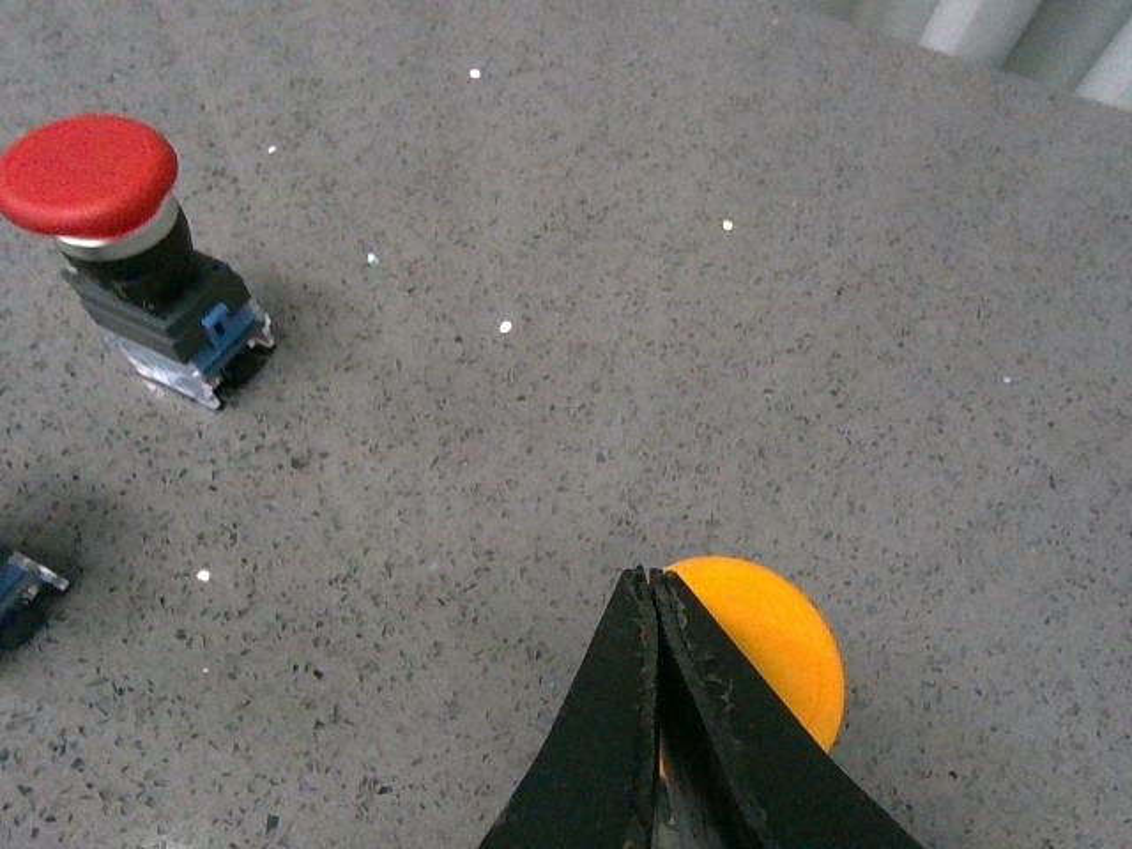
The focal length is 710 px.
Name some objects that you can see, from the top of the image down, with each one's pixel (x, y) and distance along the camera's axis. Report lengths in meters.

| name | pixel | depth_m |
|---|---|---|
| red push button | [89, 175] | 0.155 |
| black plastic part | [152, 280] | 0.172 |
| black plastic part | [175, 331] | 0.182 |
| orange round disc | [782, 634] | 0.112 |

